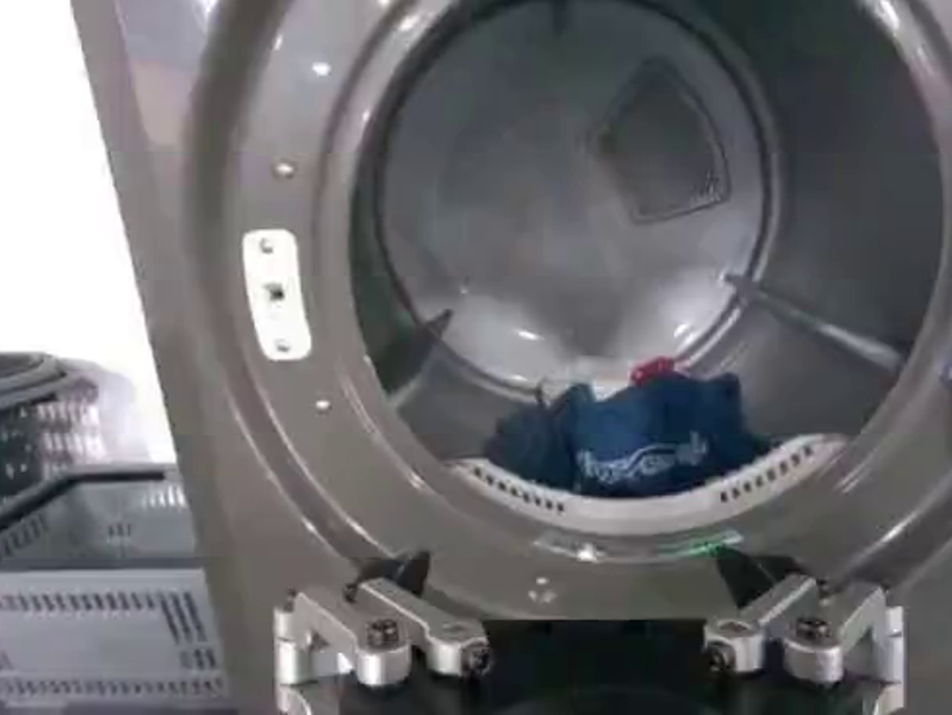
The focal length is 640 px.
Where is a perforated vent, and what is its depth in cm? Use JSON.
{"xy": [655, 140], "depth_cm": 13.1}
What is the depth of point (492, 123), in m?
0.13
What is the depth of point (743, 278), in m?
0.13
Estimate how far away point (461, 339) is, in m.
0.14
